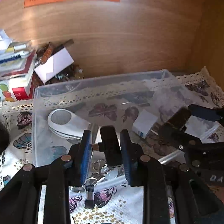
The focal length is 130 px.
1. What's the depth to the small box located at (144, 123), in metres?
0.197 metres.
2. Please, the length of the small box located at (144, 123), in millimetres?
41 millimetres.
